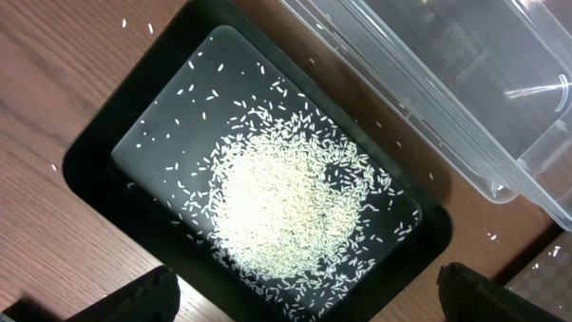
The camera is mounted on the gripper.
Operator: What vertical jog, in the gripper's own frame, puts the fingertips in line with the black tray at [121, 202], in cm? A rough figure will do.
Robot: down 7 cm
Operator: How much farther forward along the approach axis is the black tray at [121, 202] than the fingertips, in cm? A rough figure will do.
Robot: approximately 16 cm
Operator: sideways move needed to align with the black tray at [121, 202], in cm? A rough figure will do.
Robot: left 16 cm
